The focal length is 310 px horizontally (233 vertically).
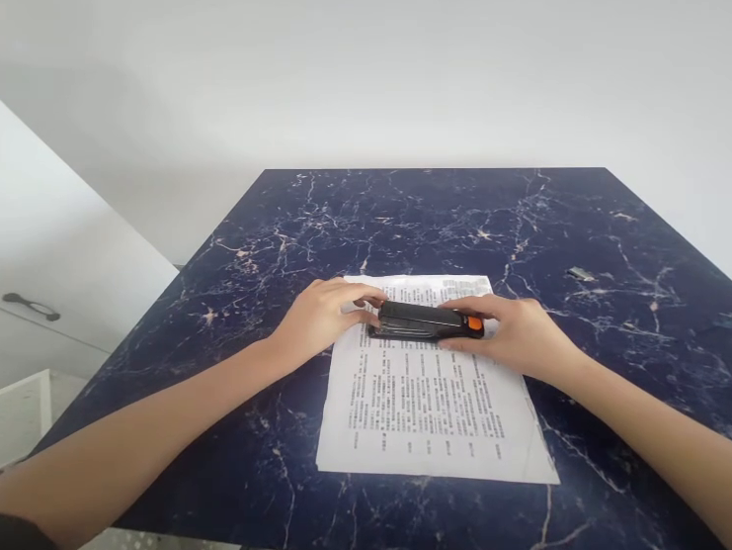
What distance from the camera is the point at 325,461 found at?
0.950ft

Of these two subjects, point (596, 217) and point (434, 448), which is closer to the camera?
point (434, 448)

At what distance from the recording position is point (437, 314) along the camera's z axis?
0.34m

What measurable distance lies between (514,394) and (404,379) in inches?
4.50

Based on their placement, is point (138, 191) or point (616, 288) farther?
point (138, 191)

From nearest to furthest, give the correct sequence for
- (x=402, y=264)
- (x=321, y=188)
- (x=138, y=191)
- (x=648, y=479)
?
(x=648, y=479) < (x=402, y=264) < (x=321, y=188) < (x=138, y=191)

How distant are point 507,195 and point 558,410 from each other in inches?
19.69

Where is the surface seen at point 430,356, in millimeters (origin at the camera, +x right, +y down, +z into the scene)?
(74, 125, 363)

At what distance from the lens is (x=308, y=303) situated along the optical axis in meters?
0.33

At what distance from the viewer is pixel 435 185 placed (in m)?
0.66

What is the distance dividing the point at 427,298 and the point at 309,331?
0.591 feet

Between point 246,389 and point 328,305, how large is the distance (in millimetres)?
136

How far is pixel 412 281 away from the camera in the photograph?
44.4 centimetres

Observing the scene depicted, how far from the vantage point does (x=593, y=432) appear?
0.988 ft

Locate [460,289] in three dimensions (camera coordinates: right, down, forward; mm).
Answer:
(132, 26, 433)

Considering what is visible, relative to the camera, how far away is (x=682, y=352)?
0.36m

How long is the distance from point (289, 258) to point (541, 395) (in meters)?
0.41

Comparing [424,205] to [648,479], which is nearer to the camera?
[648,479]

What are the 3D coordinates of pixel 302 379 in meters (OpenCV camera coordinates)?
(-0.072, 0.154, 0.346)

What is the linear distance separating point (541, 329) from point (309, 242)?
0.38 meters

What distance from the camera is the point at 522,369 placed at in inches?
11.91

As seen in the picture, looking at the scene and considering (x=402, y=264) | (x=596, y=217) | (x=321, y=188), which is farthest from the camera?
(x=321, y=188)

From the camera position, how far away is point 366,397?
0.33m
